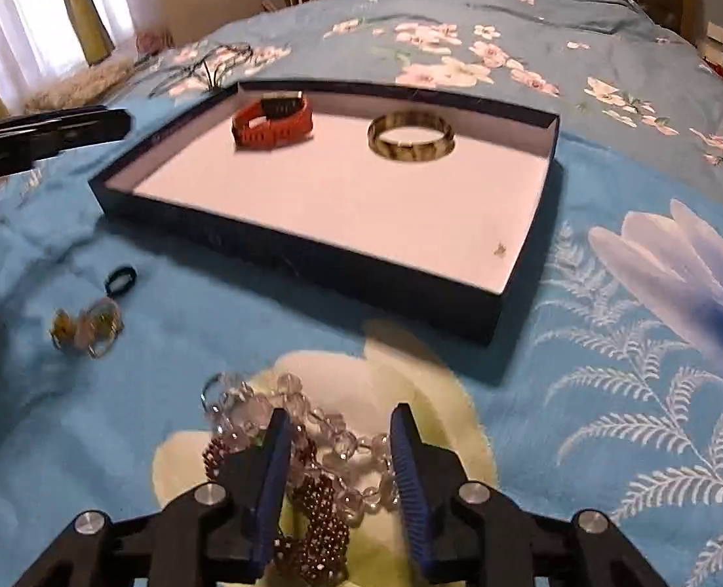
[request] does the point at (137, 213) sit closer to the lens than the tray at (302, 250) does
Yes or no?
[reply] No
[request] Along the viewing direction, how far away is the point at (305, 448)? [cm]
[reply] It's about 13.6 centimeters away.
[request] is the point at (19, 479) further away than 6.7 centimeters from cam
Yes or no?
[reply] Yes
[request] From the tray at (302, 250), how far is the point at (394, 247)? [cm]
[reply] approx 5.2 centimeters
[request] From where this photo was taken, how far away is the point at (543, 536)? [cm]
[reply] Close to 6.5 centimeters.
